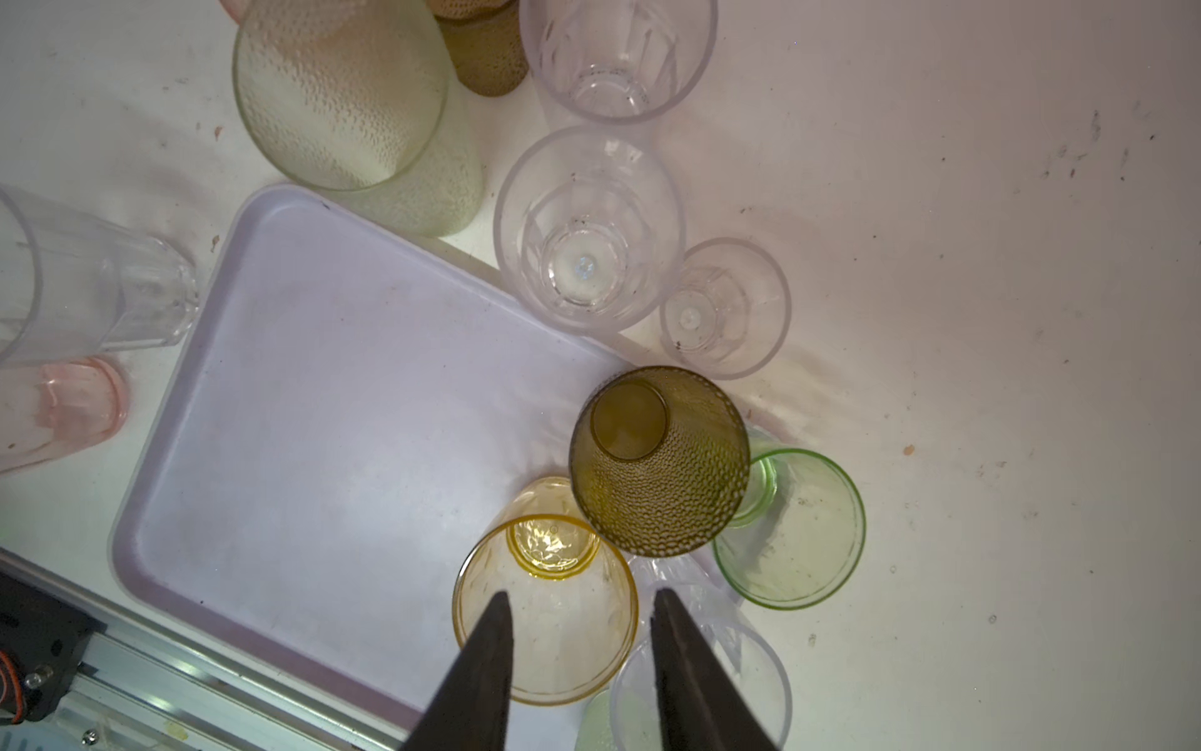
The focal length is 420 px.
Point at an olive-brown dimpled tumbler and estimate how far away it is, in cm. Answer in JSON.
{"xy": [660, 455], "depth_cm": 18.0}
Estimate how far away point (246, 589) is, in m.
0.280
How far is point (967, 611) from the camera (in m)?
0.287
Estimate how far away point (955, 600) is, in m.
0.287
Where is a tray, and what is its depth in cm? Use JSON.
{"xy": [373, 400], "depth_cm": 27.3}
